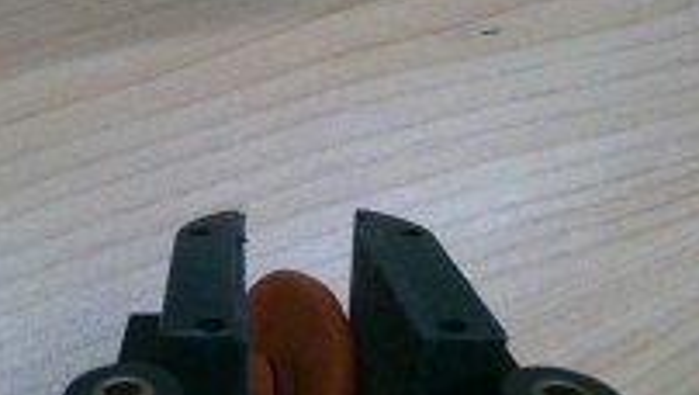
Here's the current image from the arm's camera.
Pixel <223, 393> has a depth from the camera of 0.081 metres.
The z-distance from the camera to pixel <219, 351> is 0.080 metres.
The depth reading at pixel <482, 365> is 0.084 metres.
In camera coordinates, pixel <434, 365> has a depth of 0.083 metres.
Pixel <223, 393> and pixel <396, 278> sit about 0.026 metres from each other.
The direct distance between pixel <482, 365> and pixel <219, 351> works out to 0.028 metres.
